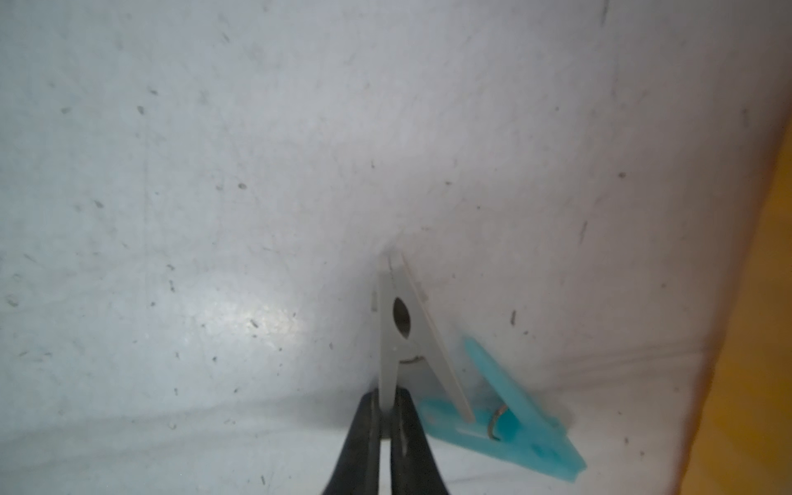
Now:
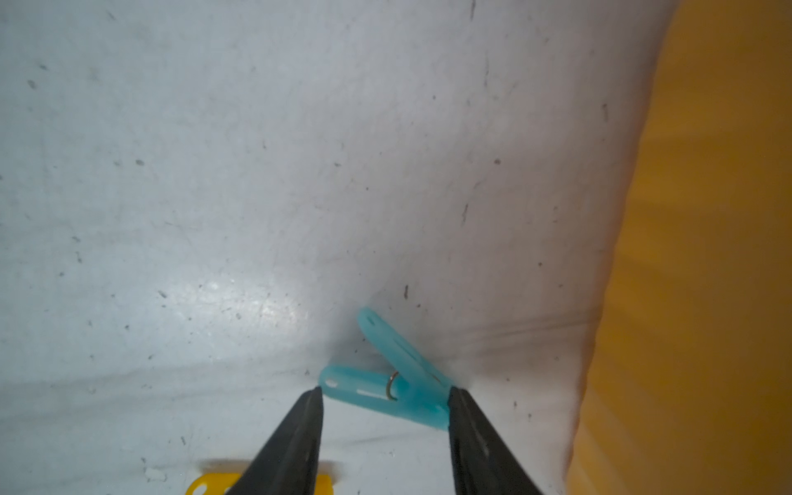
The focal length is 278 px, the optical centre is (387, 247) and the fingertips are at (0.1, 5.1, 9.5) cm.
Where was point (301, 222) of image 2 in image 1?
[406, 244]
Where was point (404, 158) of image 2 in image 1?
[520, 174]
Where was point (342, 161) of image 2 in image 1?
[454, 178]
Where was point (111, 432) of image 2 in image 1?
[189, 470]
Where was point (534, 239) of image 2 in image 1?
[658, 258]
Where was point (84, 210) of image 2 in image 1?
[182, 237]
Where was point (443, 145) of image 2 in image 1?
[563, 159]
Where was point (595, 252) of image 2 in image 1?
[723, 271]
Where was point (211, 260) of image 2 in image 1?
[308, 286]
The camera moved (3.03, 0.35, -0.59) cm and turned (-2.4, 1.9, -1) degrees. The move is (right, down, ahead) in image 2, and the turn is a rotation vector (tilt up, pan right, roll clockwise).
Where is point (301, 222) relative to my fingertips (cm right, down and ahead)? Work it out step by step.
In image 1: (406, 244)
Lens distortion: small
Corrected for the turn = (406, 244) rotated by (2.4, -1.9, 1) degrees = (397, 233)
Parallax in x = 397 - 301 = 96 px
Pixels from centre = 397 - 387 = 10 px
Depth = (focal length * move right - pixels from centre * move ahead) / parallax = (278 * 3.03 - 10 * (-0.59)) / 96 = (842.34 - (-5.9)) / 96 = 848.24 / 96 = 8.8 cm
Right of the camera = (x - centre x) * depth / focal length = (301 - 387) * 8.8 / 278 = -2.7 cm
Down from the camera = (y - centre y) * depth / focal length = (222 - 247) * 8.8 / 278 = -0.8 cm
Offset = (right, down, depth) - fingertips = (-2.7, -0.8, 8.8) - (0.1, 5.1, 9.5) = (-2.8, -5.9, -0.7) cm
Would the fingertips close on that exact spot? no
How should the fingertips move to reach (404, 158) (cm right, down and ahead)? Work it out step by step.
In image 1: (520, 174)
Lens distortion: small
Corrected for the turn = (520, 174) rotated by (2.4, -1.9, 1) degrees = (512, 165)
Parallax in x = 512 - 404 = 108 px
Pixels from centre = 512 - 387 = 125 px
Depth = (focal length * move right - pixels from centre * move ahead) / parallax = (278 * 3.03 - 125 * (-0.59)) / 108 = (842.34 - (-73.75)) / 108 = 916.09 / 108 = 8.5 cm
Right of the camera ~ 0.5 cm
Down from the camera ~ -2.5 cm
Offset = (right, down, depth) - fingertips = (0.5, -2.5, 8.5) - (0.1, 5.1, 9.5) = (0.4, -7.6, -1.0) cm
Would the fingertips close on that exact spot? no
